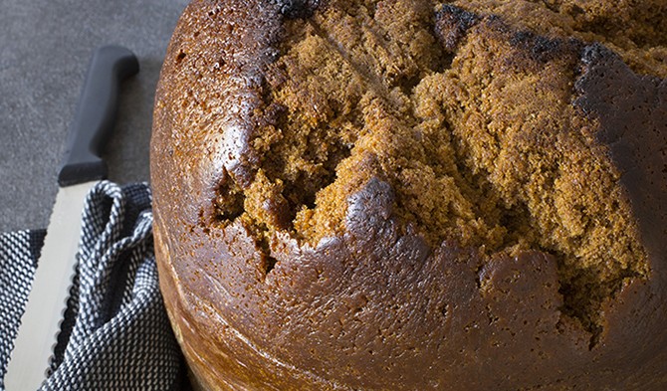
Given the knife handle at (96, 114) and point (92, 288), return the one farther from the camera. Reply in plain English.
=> The knife handle at (96, 114) lies farther out.
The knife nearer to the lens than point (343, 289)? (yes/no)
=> no
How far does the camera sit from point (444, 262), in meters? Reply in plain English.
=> It's 0.735 m away.
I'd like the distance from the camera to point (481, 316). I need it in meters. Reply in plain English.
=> Roughly 0.739 m from the viewpoint.
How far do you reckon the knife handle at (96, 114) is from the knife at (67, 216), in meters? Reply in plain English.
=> I get 0.128 m.
